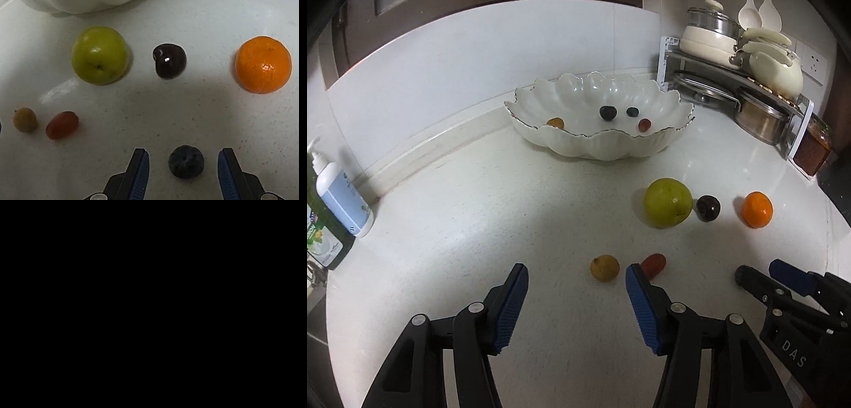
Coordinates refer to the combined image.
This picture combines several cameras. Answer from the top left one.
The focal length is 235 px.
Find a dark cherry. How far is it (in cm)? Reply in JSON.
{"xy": [169, 60], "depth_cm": 18.1}
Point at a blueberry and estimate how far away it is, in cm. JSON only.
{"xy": [186, 161], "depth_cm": 14.0}
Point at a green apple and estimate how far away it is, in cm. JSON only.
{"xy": [99, 55], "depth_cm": 16.8}
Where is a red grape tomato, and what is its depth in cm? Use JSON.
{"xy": [61, 125], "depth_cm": 16.3}
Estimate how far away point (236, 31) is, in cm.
22.6
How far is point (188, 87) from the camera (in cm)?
19.0
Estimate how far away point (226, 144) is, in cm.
15.9
